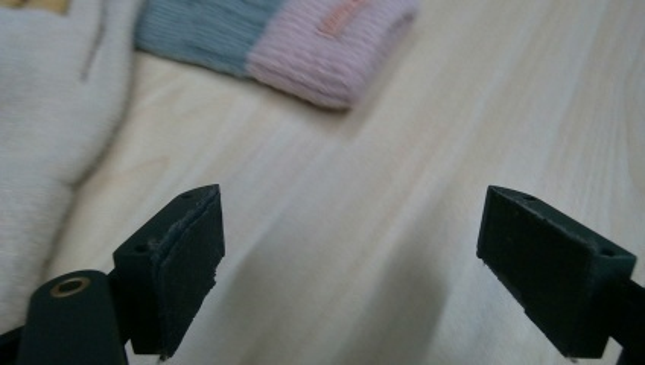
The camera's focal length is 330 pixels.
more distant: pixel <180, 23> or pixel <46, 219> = Pixel <180, 23>
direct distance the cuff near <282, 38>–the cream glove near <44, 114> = 4 inches
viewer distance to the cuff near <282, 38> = 6 inches
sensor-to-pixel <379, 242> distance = 5 inches
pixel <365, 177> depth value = 5 inches
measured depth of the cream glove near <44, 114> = 6 inches
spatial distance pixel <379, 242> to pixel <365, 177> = 1 inch
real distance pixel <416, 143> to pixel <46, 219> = 6 inches
